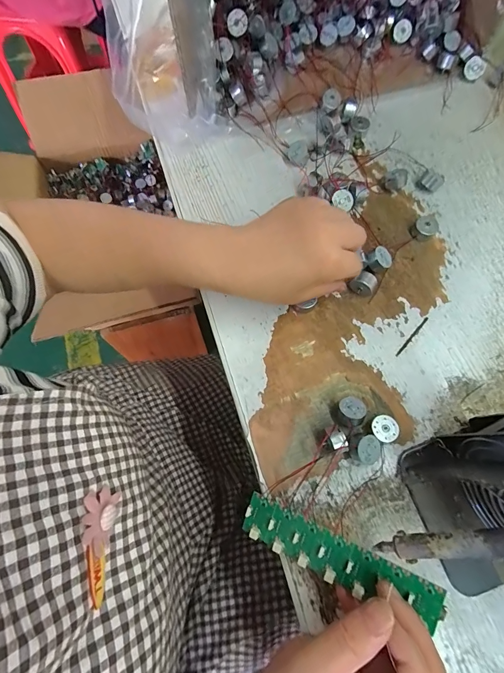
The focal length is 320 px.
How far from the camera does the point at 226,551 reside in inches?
15.45

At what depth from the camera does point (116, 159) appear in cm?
72.6

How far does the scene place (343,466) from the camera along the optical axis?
0.28m

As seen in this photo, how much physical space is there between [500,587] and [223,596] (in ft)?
0.88

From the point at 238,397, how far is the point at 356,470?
120mm

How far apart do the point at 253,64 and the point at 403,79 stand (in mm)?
197

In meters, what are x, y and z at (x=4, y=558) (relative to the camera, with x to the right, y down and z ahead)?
(-0.123, 0.110, 0.159)

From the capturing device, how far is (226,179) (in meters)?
0.38

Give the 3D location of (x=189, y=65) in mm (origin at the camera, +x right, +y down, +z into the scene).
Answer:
(-66, -283, 334)

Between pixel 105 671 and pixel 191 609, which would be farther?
pixel 191 609

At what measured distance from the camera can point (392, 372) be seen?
0.30 m

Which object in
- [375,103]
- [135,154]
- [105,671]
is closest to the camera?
[105,671]

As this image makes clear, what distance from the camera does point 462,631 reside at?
24.0 centimetres

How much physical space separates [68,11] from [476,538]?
1371 millimetres

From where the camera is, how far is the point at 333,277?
247 millimetres

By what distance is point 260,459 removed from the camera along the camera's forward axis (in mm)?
276

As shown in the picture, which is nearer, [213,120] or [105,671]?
[105,671]

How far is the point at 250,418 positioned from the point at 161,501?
0.11m

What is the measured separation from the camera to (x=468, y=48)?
0.41 m

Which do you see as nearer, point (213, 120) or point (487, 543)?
point (487, 543)

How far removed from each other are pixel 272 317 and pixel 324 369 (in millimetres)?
72

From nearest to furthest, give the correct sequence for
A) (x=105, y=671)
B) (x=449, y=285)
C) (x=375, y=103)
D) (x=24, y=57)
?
(x=105, y=671), (x=449, y=285), (x=375, y=103), (x=24, y=57)

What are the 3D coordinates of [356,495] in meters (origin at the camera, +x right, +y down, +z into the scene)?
(0.088, 0.133, 0.269)
